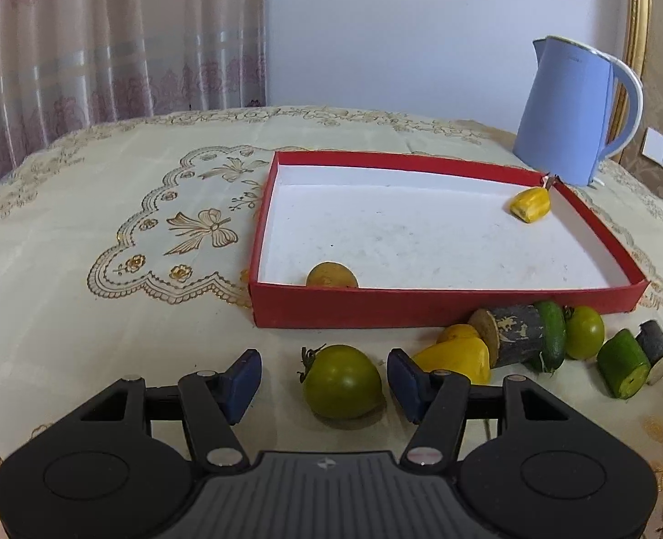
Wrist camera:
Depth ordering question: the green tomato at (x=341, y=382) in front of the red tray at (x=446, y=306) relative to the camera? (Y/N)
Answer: Y.
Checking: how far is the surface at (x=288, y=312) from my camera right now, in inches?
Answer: About 7.1 in.
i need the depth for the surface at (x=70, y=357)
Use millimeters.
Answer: About 156 mm.
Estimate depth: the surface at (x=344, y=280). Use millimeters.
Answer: About 187 mm.
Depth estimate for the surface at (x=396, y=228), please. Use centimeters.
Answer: About 27.4 cm.
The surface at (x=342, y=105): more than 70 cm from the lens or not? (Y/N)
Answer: Y.
